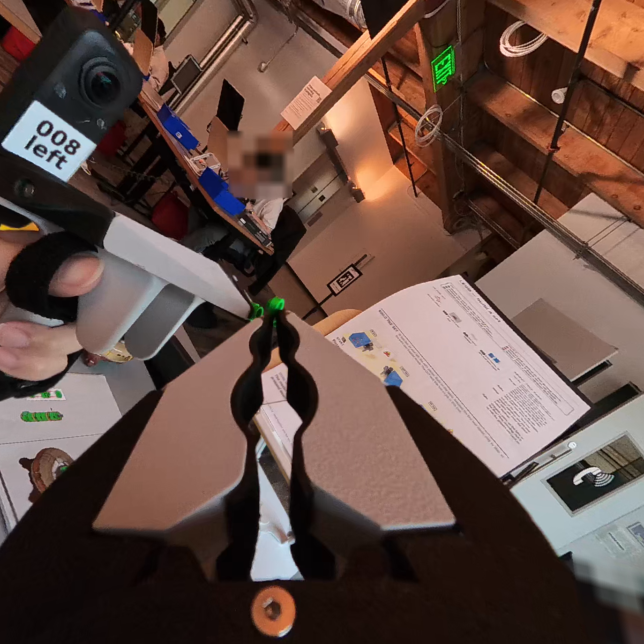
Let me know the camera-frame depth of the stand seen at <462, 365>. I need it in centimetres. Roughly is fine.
About 56 centimetres.

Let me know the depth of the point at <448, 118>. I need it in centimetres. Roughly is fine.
About 478 centimetres.

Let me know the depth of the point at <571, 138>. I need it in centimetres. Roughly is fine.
About 399 centimetres.

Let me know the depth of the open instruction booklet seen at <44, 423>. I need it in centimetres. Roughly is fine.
About 38 centimetres.

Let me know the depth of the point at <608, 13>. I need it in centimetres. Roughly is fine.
About 287 centimetres.

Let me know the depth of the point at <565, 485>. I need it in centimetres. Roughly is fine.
About 374 centimetres.

